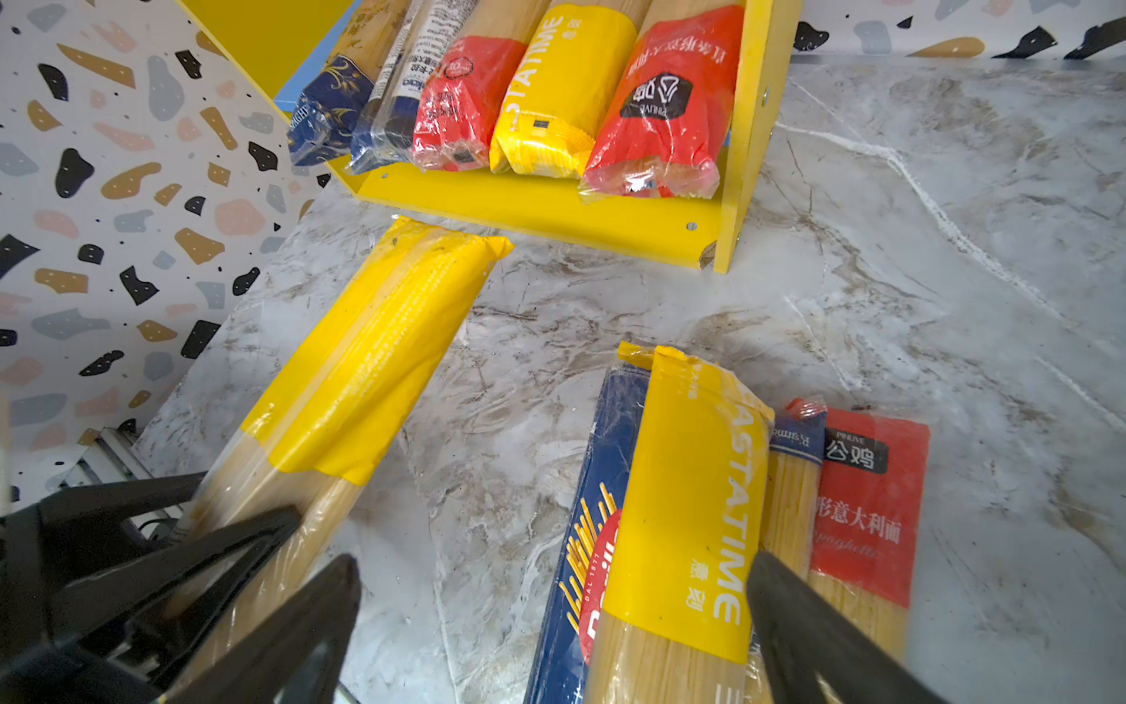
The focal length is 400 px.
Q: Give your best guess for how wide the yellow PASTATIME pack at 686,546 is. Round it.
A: 3 inches
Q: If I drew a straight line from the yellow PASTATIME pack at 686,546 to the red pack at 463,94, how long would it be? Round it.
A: 12 inches
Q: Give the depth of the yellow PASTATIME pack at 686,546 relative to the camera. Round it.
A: 9 inches
